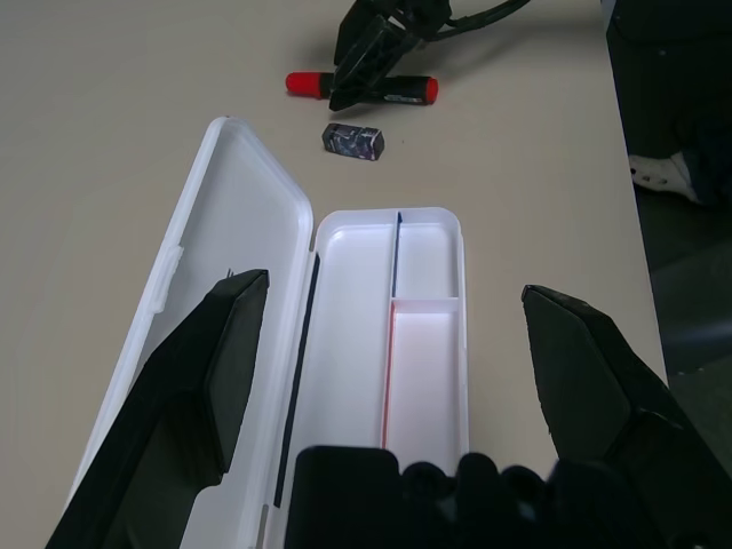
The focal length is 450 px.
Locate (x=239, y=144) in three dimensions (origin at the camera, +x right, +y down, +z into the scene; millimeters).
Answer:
(-66, -69, 233)

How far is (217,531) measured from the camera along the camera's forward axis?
0.18 m

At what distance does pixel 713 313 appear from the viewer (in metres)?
0.38

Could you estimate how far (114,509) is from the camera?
0.199ft

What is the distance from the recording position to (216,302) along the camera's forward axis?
3.91 inches

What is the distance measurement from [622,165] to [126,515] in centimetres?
30.6

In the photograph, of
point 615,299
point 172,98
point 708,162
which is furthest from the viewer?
point 708,162

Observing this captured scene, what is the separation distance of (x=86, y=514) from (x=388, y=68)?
31.8 cm

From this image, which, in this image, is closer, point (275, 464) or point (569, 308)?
point (569, 308)

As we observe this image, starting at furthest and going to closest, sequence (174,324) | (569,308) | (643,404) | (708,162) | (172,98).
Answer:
(708,162)
(172,98)
(174,324)
(569,308)
(643,404)

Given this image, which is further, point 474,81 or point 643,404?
point 474,81

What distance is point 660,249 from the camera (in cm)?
112.9

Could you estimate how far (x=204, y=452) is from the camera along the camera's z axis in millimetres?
85

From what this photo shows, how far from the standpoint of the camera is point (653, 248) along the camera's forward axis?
1.13m

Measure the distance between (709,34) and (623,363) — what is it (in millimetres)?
1869

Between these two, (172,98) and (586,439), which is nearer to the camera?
(586,439)

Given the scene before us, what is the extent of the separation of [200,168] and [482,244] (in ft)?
0.53

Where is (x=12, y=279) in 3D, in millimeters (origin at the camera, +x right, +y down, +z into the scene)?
(-265, 1, 334)

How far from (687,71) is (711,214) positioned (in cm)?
53.2

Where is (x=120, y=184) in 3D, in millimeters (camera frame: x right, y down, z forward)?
(-202, -77, 369)

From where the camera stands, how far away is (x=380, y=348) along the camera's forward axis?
24.3cm

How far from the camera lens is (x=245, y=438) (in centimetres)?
20.8

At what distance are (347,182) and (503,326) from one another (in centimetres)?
15.0
